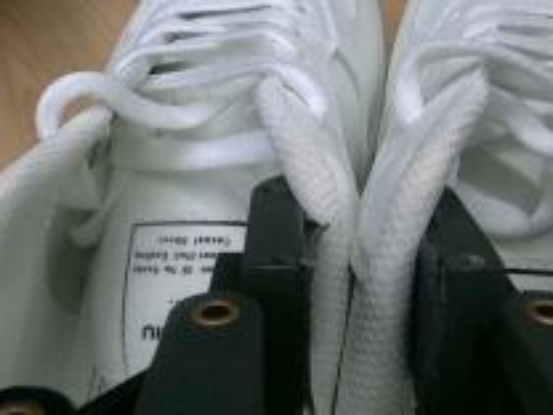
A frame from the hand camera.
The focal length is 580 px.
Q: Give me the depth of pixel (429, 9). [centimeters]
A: Roughly 16.8 cm.
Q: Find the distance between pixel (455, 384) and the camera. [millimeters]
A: It's 79 mm away.
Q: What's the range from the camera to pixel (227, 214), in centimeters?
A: Around 14.3 cm.
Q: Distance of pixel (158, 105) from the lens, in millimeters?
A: 152 mm from the camera.
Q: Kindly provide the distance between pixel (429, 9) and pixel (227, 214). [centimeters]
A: I'd say 8.7 cm.
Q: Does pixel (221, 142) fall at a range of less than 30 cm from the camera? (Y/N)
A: Y.
